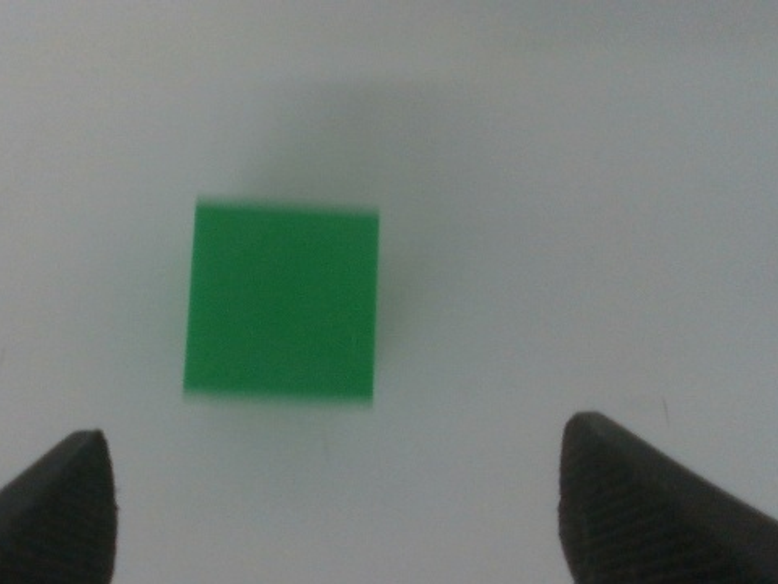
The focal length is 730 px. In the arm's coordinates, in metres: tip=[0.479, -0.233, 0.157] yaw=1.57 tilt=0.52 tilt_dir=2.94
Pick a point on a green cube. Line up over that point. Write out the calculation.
Green cube: at (282, 258)
Where the gripper would land: (296, 443)
Gap right in the picture: about -0.006 m
Gap up in the picture: about 0.051 m
Picture right, in the arm's axes = (cos(yaw), sin(yaw)) = (cos(1.57), sin(1.57)) = (0.001, 1.000)
Picture up, in the arm's axes = (-sin(yaw), cos(yaw)) = (-1.000, 0.001)
Move = gap right * picture right + gap up * picture up = -0.006 * (0.001, 1.000) + 0.051 * (-1.000, 0.001) = (-0.051, -0.006) m
New position = tip + move = (0.479, -0.233) + (-0.051, -0.006) = (0.428, -0.239) m
Distance to move = sqrt((-0.051)^2 + (-0.006)^2) = 0.051 m
Lined up to begin with (within 0.02 m)? 0.051 >= 0.02, so no
